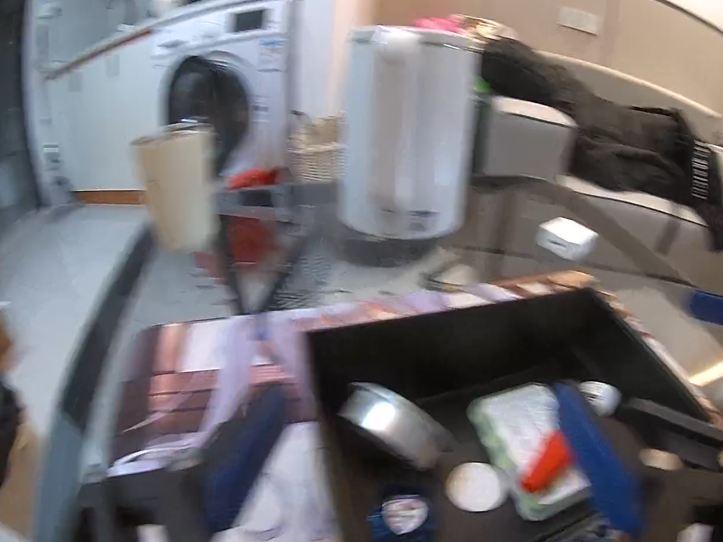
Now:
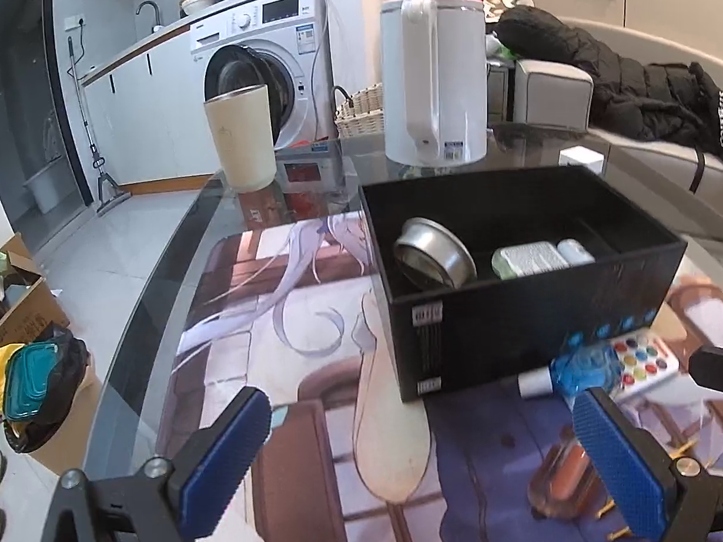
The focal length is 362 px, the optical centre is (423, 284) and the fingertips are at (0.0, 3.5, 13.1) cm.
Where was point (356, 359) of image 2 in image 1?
out of view
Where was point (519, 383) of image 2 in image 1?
out of view
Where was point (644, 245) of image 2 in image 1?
[651, 393]
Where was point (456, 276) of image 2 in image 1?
[422, 456]
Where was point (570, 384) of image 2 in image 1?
out of view
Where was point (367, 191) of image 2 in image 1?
[309, 335]
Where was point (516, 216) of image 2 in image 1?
[500, 352]
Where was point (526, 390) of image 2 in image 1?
out of view
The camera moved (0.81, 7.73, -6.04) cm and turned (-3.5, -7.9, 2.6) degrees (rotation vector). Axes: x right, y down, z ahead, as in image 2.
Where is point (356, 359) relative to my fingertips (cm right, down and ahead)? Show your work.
Match in image 1: out of view, so can't triangulate
Depth ≈ 20.9 cm
Right of the camera = (x - centre x) × depth / focal length = (356 - 423) × 20.9 / 362 = -3.9 cm
Down from the camera = (y - centre y) × depth / focal length = (359 - 284) × 20.9 / 362 = 4.3 cm
Offset = (right, down, depth) - fingertips = (-3.9, 4.3, 20.9) - (0.0, 3.5, 13.1) = (-3.9, 0.8, 7.8) cm
If I closed now, would that point be between the fingertips? no
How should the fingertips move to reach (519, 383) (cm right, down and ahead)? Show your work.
Match in image 1: out of view, so can't triangulate
Depth ≈ 18.1 cm
Right of the camera ≈ 5.1 cm
Down from the camera ≈ 5.2 cm
Offset = (right, down, depth) - fingertips = (5.1, 5.2, 18.1) - (0.0, 3.5, 13.1) = (5.1, 1.7, 5.0) cm
If I closed now, would that point be between the fingertips? no
